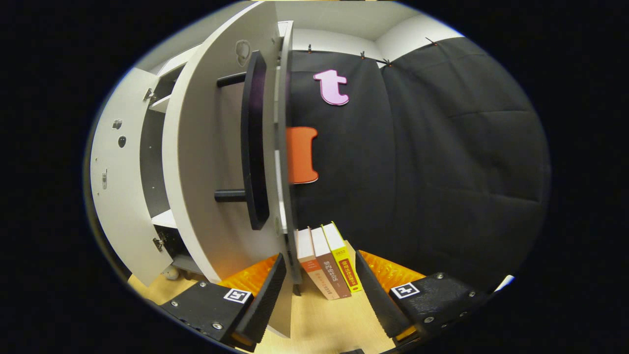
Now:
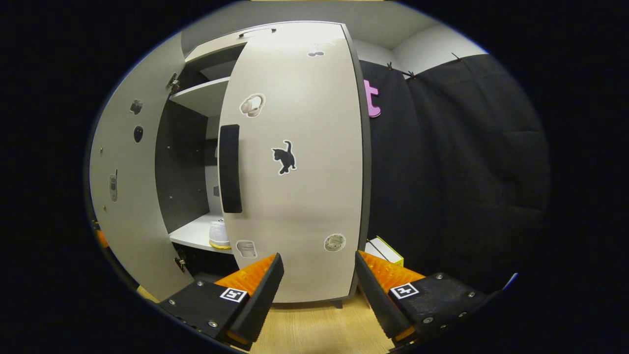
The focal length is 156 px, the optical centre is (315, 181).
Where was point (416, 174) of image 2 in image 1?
[389, 162]
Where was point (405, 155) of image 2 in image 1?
[375, 142]
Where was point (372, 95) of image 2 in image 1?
[339, 84]
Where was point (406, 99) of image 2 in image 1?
[377, 85]
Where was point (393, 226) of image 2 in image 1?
[366, 217]
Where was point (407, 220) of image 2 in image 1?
[382, 210]
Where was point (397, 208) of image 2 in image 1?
[369, 198]
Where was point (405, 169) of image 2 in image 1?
[376, 157]
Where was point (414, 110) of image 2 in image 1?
[387, 96]
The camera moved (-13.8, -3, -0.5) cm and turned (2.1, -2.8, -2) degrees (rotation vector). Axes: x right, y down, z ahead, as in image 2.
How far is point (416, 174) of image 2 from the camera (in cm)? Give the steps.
In image 1: (389, 162)
Lens distortion: too large to triangulate
Estimated depth ≈ 75.0 cm
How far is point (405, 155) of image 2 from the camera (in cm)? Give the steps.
In image 1: (375, 142)
Lens distortion: too large to triangulate
Estimated depth ≈ 74.2 cm
